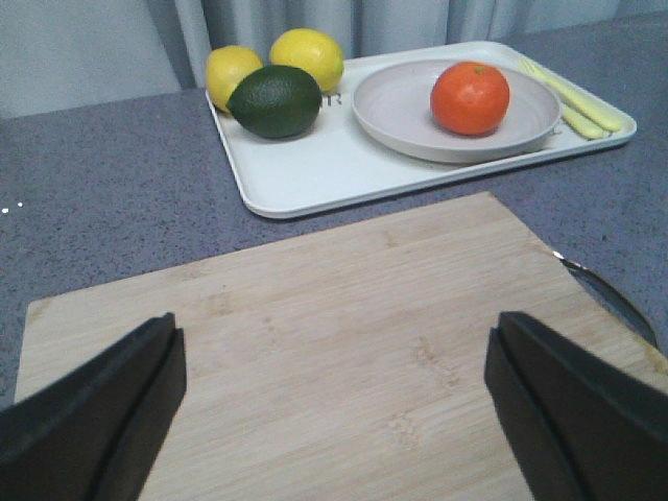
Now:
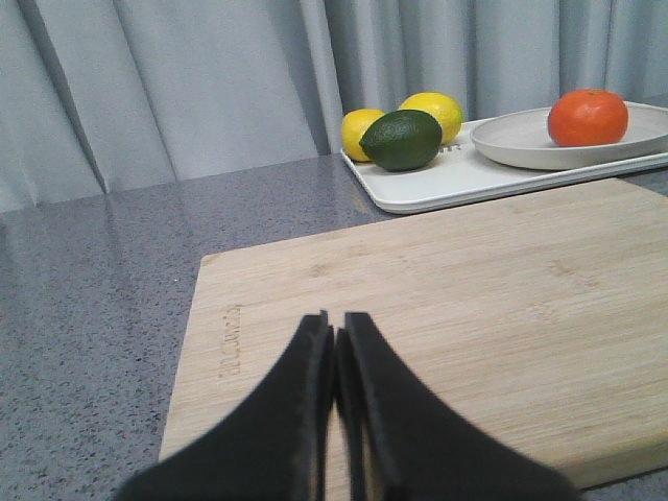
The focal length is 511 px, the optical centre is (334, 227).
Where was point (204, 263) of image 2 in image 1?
[30, 318]
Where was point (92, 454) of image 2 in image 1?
out of view
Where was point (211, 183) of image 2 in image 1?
[43, 128]
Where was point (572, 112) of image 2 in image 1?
[456, 93]
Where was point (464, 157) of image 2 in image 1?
[345, 118]
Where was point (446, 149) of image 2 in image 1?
[326, 101]
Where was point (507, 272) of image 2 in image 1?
[375, 357]
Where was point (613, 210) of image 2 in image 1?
[482, 251]
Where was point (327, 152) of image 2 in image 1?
[191, 85]
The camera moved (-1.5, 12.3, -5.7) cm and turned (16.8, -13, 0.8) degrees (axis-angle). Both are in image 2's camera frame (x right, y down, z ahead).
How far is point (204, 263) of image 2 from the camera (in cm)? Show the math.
Match in image 1: (30, 318)
Lens distortion: small
With the camera's turn undone = (30, 318) rotated by (-16.8, 13, -0.8) degrees = (152, 471)
Parallax in y = 471 - 263 = 208 px
Pixels from centre = 471 - 227 = 244 px
Depth = (focal length * move down - pixels from centre * move ahead) / parallax = (511 * 12.3 - 244 * (-5.7)) / 208 = (6285.3 - (-1390.8)) / 208 = 7676.1 / 208 = 36.9 cm
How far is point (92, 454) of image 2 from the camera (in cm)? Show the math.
Match in image 1: out of view, so can't triangulate
Depth ≈ 22.9 cm
